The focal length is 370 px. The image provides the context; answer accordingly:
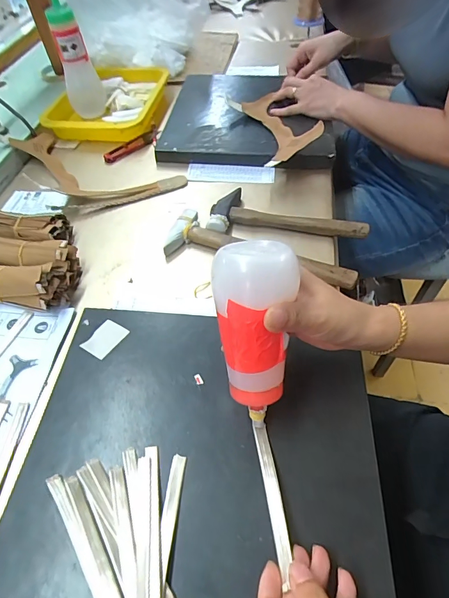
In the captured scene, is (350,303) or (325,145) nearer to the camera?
(350,303)

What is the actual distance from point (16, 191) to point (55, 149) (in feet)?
0.368

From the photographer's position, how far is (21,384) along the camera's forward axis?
1.278 feet

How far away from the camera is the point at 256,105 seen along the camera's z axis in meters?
0.685

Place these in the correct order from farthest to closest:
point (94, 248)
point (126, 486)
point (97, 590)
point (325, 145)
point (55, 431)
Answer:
point (325, 145)
point (94, 248)
point (55, 431)
point (126, 486)
point (97, 590)

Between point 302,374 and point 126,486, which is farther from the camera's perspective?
point 302,374

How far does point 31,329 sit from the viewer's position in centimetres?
43.5

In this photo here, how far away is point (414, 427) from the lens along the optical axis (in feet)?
1.517

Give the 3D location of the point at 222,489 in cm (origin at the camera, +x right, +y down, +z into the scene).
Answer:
(-0.2, 15.8, 30.8)

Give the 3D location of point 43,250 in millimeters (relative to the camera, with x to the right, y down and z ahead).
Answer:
(-226, -61, 463)

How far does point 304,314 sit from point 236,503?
0.164 metres

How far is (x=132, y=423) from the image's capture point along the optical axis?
34.3 cm

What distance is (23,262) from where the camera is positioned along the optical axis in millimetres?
462

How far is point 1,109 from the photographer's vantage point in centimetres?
63.7

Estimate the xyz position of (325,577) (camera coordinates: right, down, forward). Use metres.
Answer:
(0.068, 0.187, 0.249)

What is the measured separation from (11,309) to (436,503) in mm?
509

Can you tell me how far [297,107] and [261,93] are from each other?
12.0 centimetres

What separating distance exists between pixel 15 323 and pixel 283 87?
589 millimetres

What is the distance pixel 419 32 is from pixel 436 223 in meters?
0.300

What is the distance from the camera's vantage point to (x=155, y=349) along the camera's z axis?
1.279ft

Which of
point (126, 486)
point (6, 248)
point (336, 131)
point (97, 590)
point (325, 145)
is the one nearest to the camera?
point (97, 590)

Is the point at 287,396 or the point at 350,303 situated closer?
the point at 350,303

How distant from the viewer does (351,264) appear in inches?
27.70
